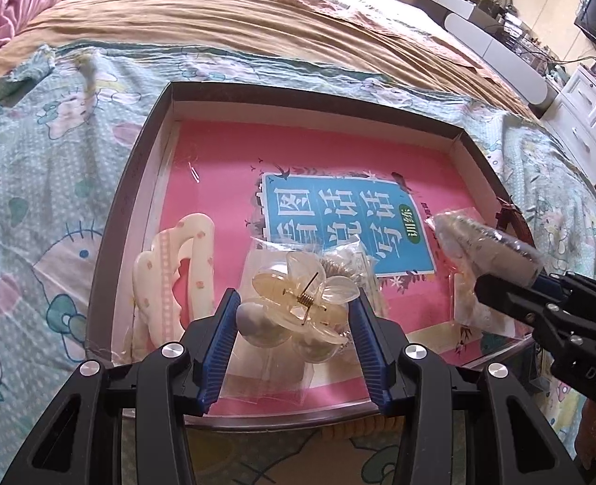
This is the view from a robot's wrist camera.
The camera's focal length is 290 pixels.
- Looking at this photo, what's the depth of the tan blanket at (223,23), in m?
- 0.380m
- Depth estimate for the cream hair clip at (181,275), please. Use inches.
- 5.0in
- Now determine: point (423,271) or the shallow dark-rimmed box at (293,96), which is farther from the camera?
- the shallow dark-rimmed box at (293,96)
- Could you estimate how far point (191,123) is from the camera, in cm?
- 21.5cm
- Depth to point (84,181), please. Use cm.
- 16.1cm
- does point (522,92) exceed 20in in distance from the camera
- yes
